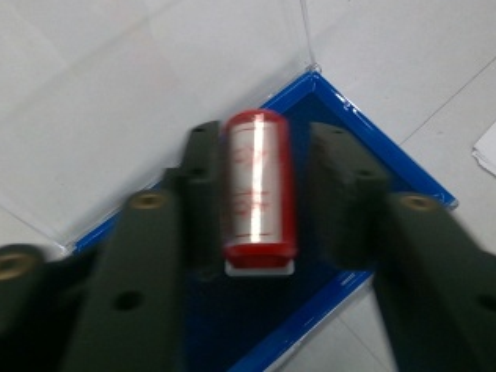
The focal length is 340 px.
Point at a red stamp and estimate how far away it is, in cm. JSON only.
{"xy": [259, 190], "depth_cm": 10.0}
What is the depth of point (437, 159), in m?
0.15
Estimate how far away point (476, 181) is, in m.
0.15
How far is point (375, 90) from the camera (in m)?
0.17
